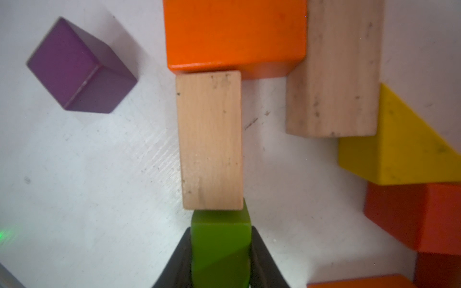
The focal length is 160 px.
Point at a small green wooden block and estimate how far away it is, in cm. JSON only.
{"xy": [220, 252], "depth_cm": 7.6}
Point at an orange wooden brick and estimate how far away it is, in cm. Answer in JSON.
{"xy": [234, 34], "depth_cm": 6.8}
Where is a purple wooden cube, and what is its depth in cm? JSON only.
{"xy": [79, 67], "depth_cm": 7.6}
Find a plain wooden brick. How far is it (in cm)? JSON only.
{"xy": [210, 139], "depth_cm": 7.4}
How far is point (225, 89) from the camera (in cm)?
7.1
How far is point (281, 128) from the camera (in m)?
0.099
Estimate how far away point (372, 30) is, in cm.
6.3
